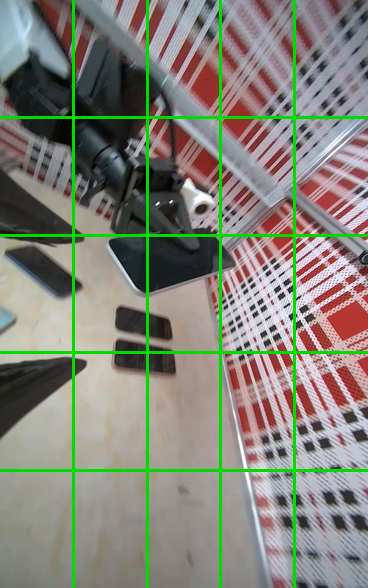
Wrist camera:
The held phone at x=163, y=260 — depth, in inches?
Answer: 9.1
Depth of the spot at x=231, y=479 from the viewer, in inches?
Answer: 17.1
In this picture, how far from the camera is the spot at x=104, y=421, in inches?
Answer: 14.1
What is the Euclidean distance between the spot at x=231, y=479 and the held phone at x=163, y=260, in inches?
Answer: 19.0
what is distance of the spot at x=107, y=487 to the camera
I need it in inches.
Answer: 12.2
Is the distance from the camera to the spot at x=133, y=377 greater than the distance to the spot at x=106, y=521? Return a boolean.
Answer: true
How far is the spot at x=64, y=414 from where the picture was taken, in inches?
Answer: 13.1
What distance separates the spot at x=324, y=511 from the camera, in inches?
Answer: 15.0
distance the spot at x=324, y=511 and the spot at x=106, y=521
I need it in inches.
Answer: 14.3
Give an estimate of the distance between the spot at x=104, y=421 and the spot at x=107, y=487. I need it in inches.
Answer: 3.4
